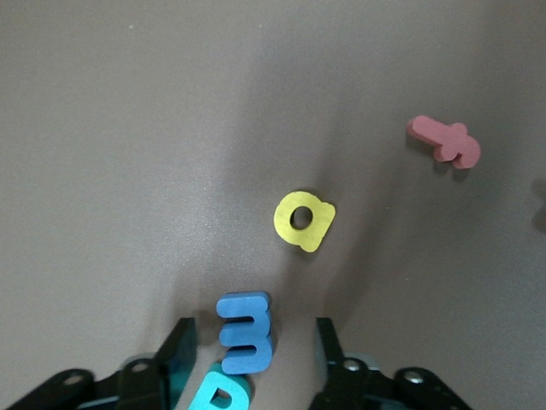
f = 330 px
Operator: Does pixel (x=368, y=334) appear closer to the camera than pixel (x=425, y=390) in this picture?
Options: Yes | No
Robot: No
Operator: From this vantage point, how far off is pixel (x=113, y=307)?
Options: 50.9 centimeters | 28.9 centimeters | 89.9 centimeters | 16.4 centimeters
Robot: 16.4 centimeters
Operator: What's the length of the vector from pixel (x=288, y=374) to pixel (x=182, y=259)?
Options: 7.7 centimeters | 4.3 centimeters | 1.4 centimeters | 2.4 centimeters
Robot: 7.7 centimeters
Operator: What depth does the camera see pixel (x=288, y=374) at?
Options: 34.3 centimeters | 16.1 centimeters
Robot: 16.1 centimeters
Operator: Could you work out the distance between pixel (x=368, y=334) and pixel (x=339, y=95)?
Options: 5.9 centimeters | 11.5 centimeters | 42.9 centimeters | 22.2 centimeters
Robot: 11.5 centimeters
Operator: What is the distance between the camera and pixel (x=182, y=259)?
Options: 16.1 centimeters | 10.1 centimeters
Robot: 16.1 centimeters
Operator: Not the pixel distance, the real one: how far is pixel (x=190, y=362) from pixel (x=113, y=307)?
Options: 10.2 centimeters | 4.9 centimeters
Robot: 4.9 centimeters
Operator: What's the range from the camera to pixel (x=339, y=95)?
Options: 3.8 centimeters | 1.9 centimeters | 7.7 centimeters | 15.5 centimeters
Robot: 15.5 centimeters
